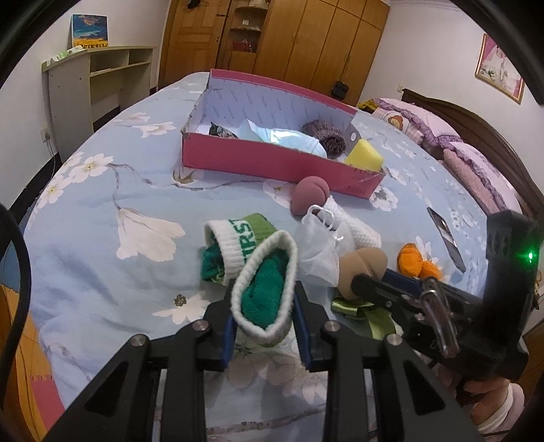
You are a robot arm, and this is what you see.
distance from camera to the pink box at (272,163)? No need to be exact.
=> Roughly 23cm from the viewpoint.
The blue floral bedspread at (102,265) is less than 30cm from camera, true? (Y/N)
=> Y
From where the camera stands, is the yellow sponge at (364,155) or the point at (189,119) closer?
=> Pretty sure it's the point at (189,119).
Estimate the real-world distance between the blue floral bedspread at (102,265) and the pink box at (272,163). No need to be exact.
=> They're about 20cm apart.
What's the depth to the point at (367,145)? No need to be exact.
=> Its depth is about 27cm.
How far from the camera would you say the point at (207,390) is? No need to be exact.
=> I'd estimate 9cm.
